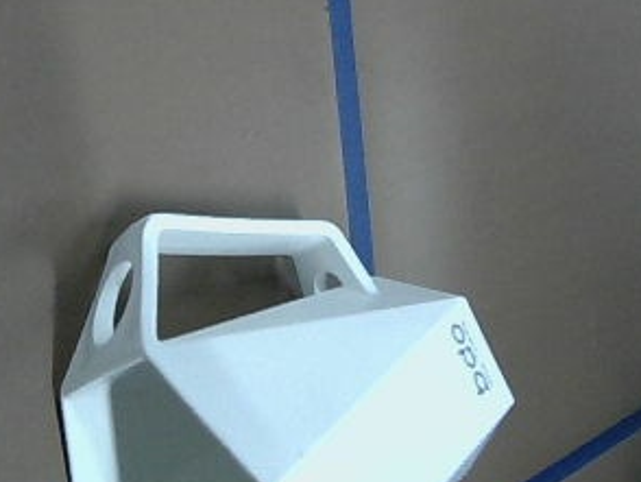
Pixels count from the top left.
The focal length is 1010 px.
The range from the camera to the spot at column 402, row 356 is 10.4 inches.
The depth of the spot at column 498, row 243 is 15.4 inches.
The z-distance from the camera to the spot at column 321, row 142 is 12.6 inches.
